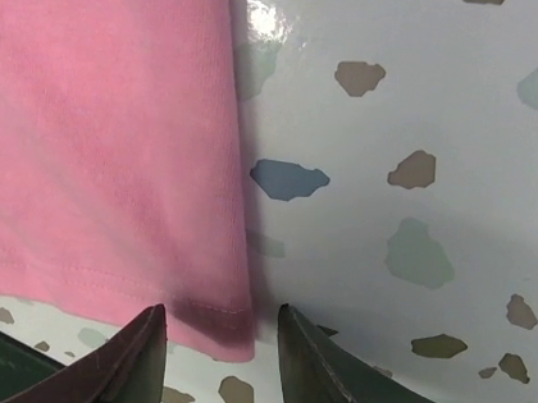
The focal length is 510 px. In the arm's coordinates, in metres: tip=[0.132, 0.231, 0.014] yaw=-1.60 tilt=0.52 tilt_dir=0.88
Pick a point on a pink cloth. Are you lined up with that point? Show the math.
Pink cloth: pixel (23, 126)
Going straight down, the gripper lands at: (222, 314)
Error right in the picture: about -0.059 m
Error up in the picture: about 0.051 m
Picture right, in the arm's axes = (cos(yaw), sin(yaw)) = (cos(-1.60), sin(-1.60)) = (-0.029, -1.000)
Picture up, in the arm's axes = (-sin(yaw), cos(yaw)) = (1.000, -0.029)
Move = error right * picture right + error up * picture up = -0.059 * (-0.029, -1.000) + 0.051 * (1.000, -0.029) = (0.053, 0.058) m
Target = tip + move = (0.132, 0.231) + (0.053, 0.058) = (0.185, 0.289) m
Length of the move = sqrt(0.053^2 + 0.058^2) = 0.079 m
Lined up (within 0.02 m)? 0.079 >= 0.02, so no
